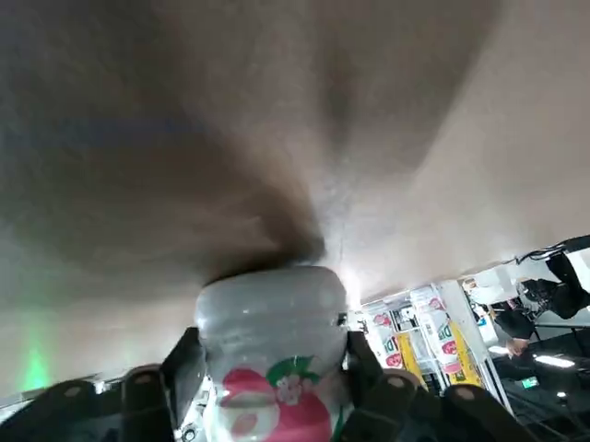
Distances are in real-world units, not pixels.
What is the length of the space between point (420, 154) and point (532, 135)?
0.03m

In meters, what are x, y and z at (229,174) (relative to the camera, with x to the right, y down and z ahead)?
(-0.011, -0.009, 0.061)

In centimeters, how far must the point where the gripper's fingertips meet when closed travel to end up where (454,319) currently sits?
80.9

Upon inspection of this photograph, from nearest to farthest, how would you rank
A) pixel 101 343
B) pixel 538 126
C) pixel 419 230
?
1. pixel 538 126
2. pixel 419 230
3. pixel 101 343

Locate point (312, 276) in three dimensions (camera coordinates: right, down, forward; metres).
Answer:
(0.005, 0.018, 0.126)

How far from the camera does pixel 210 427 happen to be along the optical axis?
0.363ft

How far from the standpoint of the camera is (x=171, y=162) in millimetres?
52

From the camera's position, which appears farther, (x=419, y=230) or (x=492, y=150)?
(x=419, y=230)

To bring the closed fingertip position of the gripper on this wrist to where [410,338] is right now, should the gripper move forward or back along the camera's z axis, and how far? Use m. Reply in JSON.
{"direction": "forward", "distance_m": 0.768}

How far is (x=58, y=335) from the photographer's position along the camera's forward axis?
15.5 cm

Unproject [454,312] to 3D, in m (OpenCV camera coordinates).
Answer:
(0.381, 0.210, 0.861)

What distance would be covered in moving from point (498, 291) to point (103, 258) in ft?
3.82

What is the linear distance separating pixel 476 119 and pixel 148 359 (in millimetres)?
520

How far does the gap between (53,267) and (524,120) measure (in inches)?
4.19

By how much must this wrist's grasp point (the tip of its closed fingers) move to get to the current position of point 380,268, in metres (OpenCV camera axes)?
(0.068, -0.020, 0.099)

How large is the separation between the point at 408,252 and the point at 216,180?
0.18 metres

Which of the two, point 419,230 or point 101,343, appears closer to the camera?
point 419,230

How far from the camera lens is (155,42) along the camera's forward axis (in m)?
0.03

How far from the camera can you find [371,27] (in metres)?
0.04

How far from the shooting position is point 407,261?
0.27 m

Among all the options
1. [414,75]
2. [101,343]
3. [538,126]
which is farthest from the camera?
[101,343]

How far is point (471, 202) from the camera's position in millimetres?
133

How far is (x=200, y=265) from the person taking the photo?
0.11 metres

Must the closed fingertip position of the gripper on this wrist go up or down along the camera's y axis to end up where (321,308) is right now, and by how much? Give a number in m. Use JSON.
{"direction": "up", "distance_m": 0.023}

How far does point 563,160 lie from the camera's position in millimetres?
113

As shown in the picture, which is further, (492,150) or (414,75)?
(492,150)

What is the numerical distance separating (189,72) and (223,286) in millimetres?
88
